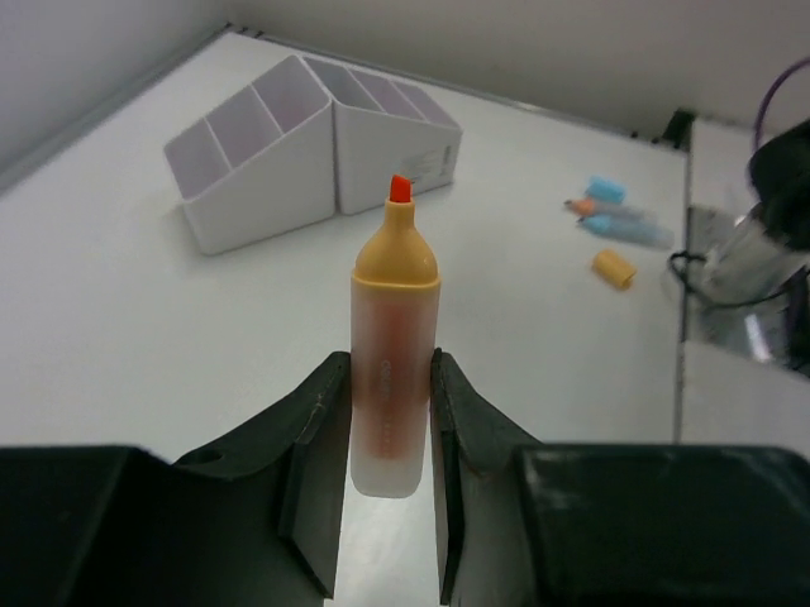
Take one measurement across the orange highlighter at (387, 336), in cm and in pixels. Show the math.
Actual span ≈ 2.3 cm
Endpoints: (352, 336), (435, 337)
Span in the image = sqrt((435 - 352)^2 + (337 - 336)^2) = 83 px
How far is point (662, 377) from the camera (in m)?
0.435
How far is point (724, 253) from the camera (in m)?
0.480
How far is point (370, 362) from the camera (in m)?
0.136
